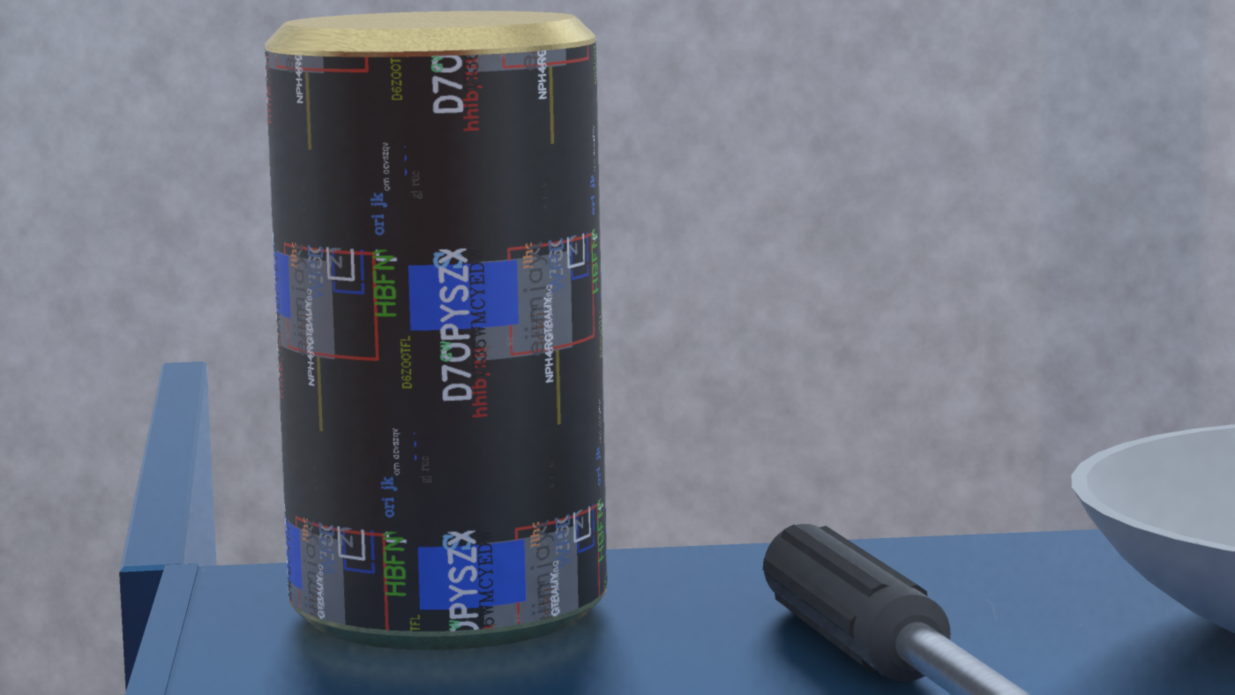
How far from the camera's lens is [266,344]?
167.78 inches

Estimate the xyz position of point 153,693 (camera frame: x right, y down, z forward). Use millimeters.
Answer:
(-87, 65, 494)

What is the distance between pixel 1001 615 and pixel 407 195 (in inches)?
5.87

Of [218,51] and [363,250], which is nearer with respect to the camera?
[363,250]

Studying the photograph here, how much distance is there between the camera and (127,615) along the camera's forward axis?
588 mm

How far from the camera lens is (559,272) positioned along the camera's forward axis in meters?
0.514

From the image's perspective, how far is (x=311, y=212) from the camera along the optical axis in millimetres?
509

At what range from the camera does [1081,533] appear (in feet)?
1.969

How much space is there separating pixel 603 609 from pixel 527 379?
0.061 meters

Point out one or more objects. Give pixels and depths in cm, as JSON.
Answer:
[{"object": "can", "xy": [438, 324], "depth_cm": 50.4}]

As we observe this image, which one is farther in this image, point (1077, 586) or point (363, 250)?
point (1077, 586)

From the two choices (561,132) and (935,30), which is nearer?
(561,132)

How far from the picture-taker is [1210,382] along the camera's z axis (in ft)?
13.104

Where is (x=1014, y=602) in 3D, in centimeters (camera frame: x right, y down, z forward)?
(8.2, 5.3, 54.5)

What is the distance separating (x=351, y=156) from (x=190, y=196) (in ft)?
12.461

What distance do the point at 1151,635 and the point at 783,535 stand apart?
0.076 m

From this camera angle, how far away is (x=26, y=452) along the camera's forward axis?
4.374 m

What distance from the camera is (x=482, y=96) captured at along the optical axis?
0.498 metres
